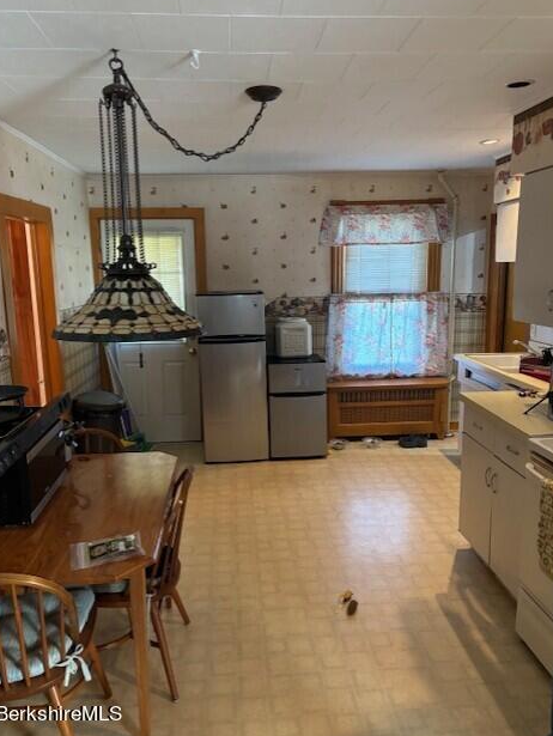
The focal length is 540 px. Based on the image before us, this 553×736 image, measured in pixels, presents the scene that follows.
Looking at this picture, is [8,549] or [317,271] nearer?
[8,549]

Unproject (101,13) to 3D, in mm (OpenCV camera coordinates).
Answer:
(-564, -1140, 1713)

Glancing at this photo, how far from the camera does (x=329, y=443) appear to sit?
4740 millimetres

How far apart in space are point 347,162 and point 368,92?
176 cm

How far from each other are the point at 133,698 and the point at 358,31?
2549mm

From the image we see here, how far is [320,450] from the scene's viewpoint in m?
4.44

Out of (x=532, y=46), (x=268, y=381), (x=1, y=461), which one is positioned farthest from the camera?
(x=268, y=381)

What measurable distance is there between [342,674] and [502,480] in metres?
1.09

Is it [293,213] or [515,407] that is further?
[293,213]

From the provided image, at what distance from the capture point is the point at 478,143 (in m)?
3.62

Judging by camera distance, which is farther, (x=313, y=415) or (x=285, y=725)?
(x=313, y=415)

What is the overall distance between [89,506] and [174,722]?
2.68 ft

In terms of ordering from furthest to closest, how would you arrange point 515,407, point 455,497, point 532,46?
point 455,497 → point 515,407 → point 532,46

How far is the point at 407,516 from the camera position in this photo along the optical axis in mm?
3395

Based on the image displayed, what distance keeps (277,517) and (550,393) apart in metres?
1.79

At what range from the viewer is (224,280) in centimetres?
481

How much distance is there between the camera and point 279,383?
4329 millimetres

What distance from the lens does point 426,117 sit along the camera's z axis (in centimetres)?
297

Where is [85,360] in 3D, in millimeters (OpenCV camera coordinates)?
(-1587, -60, 4447)

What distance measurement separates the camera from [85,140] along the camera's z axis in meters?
3.35

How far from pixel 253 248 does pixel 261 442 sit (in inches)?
67.8

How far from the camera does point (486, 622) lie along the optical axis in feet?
7.87

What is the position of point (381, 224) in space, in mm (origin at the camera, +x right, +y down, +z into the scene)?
(926, -1270, 4726)
